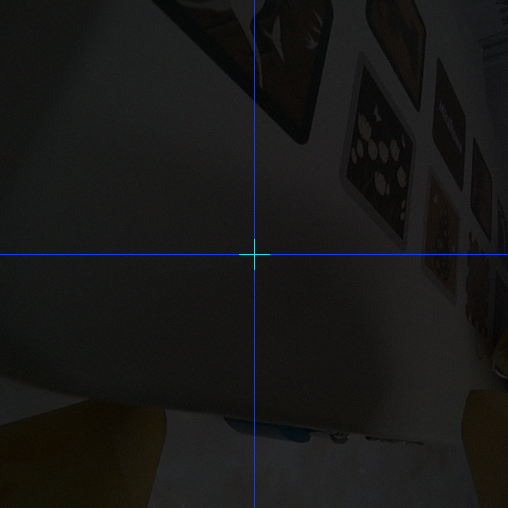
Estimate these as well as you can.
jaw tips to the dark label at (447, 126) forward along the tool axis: 10.0 centimetres
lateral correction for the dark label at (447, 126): right 5.2 centimetres
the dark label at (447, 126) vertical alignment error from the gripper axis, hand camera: up 4.7 centimetres
